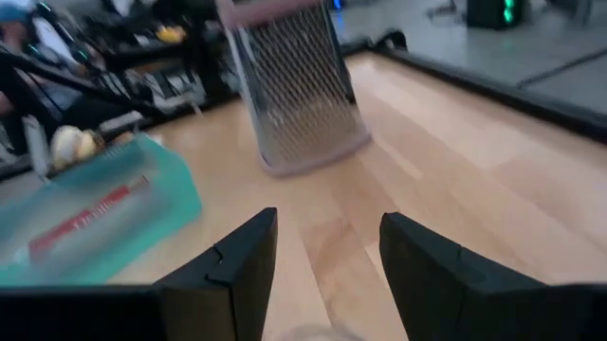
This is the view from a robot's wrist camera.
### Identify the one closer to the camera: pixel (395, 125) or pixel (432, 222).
pixel (432, 222)

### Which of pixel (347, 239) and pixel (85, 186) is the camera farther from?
pixel (85, 186)

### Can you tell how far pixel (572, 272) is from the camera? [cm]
20.0 centimeters

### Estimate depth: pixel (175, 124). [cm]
67.5 centimeters

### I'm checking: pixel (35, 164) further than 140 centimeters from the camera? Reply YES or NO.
NO

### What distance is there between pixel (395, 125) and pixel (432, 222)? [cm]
18.2 centimeters

